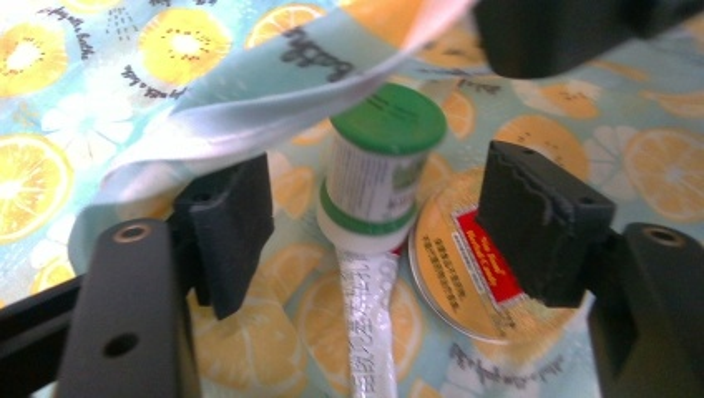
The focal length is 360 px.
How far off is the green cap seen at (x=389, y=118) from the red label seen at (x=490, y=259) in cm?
6.9
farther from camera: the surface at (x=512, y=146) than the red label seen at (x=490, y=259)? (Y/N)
N
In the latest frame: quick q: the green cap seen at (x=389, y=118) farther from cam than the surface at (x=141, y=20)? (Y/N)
N
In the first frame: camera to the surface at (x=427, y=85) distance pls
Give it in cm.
19.0
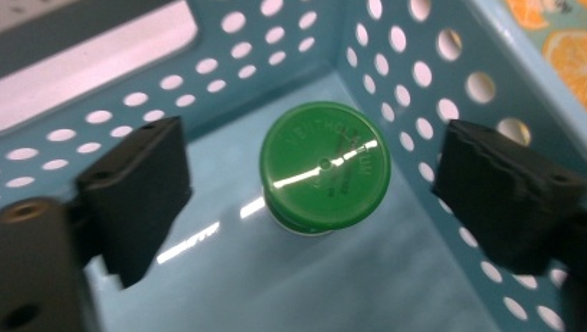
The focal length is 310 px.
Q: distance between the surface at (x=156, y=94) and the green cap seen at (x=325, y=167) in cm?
7.4
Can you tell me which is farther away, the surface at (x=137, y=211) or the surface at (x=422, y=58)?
surface at (x=422, y=58)
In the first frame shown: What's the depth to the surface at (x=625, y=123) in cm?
18.5
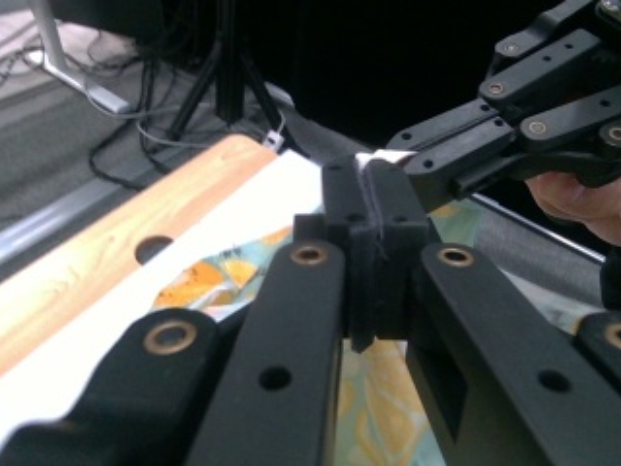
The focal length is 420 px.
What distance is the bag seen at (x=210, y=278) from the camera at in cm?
46.6
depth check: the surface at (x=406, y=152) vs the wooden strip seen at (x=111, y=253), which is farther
wooden strip seen at (x=111, y=253)
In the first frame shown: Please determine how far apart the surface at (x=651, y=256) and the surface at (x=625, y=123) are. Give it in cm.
15.5
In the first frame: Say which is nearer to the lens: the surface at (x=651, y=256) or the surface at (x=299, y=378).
surface at (x=651, y=256)
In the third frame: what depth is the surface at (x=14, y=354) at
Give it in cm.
40.1
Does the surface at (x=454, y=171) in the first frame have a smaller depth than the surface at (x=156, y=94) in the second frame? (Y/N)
N
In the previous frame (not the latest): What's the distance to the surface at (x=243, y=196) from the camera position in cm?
14.4
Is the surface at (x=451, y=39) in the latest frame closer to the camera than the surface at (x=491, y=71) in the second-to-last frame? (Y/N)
N
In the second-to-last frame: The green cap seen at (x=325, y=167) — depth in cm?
9.3
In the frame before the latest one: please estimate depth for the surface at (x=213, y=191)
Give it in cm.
14.4
